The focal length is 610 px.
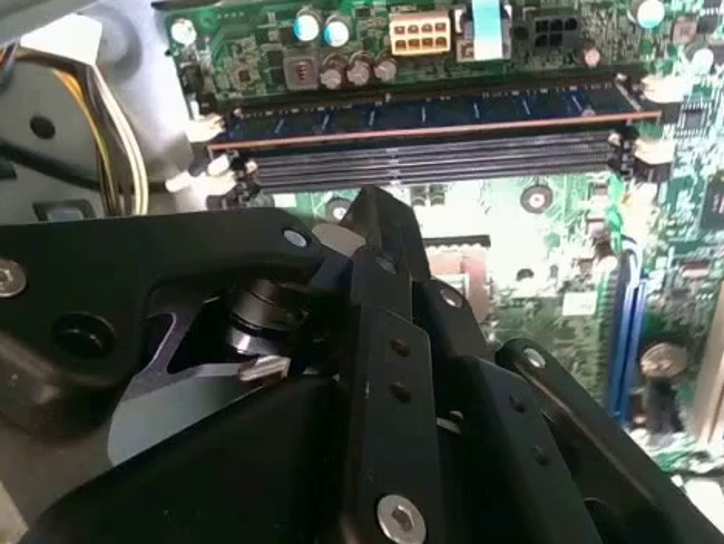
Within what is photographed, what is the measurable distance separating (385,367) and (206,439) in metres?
0.027

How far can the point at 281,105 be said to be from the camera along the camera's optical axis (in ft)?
0.685

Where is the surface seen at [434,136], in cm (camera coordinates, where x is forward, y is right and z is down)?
(21.5, 2.6, -4.8)

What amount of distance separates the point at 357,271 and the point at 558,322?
0.557 feet

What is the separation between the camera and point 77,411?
68 millimetres

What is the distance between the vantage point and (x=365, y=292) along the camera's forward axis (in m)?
0.110

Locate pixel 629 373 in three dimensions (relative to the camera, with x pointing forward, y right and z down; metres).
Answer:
(0.268, 0.116, 0.044)

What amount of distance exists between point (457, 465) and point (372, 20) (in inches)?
6.04

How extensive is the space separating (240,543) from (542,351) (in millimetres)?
77

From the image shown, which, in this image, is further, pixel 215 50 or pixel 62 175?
pixel 62 175

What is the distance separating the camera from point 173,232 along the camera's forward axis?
3.79 inches

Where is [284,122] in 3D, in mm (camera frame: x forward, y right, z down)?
(195, -25, -48)

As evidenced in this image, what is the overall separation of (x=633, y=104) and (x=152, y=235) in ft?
0.483

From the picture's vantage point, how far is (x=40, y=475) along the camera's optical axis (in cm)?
6.4

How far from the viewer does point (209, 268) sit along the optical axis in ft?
0.314

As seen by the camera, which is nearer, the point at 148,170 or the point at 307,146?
the point at 307,146

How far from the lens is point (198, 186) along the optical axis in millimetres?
245

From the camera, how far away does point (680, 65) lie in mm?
198

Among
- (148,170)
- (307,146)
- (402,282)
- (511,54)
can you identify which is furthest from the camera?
(148,170)

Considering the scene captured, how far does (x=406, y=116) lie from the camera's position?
0.616 feet

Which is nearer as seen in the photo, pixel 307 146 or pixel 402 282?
pixel 402 282

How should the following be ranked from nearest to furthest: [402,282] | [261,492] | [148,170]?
[261,492]
[402,282]
[148,170]
